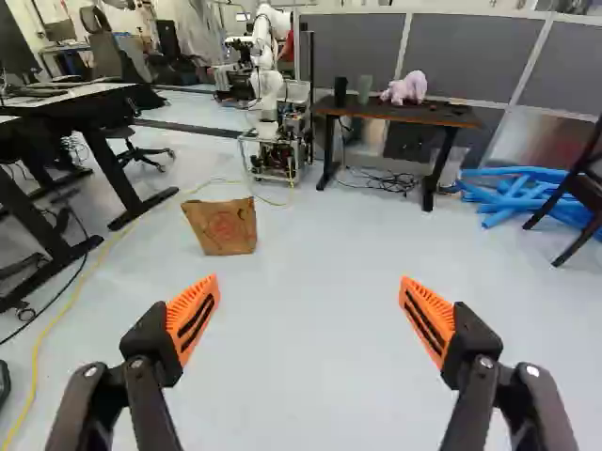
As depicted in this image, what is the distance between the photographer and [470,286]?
1178mm

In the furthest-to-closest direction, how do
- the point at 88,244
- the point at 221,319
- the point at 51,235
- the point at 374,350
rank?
the point at 88,244
the point at 51,235
the point at 221,319
the point at 374,350

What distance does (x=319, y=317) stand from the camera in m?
1.057

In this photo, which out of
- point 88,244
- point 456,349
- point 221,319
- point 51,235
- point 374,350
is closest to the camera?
point 456,349

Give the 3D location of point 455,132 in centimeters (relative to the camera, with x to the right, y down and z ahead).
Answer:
(94.2, -66.4, 143.5)

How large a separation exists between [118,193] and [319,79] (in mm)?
1800

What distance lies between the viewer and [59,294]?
3.766 ft

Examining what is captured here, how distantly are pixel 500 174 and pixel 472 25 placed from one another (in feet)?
3.593

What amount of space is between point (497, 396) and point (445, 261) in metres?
1.403

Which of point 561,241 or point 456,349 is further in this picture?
point 561,241

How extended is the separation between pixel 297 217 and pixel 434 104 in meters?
1.263

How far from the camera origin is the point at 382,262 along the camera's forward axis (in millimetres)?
1312

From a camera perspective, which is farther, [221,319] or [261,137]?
[261,137]

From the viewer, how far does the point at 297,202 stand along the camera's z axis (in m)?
1.799

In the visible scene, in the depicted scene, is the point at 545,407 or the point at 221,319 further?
the point at 221,319

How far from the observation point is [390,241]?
144.1cm

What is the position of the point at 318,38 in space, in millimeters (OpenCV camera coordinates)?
(75, -1584, 1786)

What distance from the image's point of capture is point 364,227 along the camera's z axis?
155.3 cm

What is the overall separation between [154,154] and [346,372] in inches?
114.39

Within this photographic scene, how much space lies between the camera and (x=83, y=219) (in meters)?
1.638

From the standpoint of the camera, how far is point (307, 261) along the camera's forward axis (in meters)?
1.321

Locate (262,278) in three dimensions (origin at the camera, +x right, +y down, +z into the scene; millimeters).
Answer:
(-251, 237, 1229)

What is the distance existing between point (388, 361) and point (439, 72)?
1.989 metres
